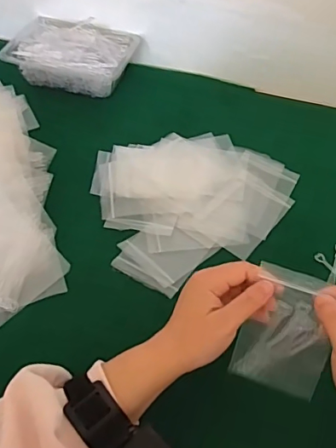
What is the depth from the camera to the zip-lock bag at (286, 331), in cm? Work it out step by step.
Edge pixels: (305, 274), (270, 387)
Physical size across the view ≈ 10.6 cm
Apparent size = √((305 − 270)² + (387 − 274)²) = 118 px
Focal length ≈ 480 px
Distance = focal length × physical size ÷ apparent size = 480 × 10.6 ÷ 118 = 43.1 cm
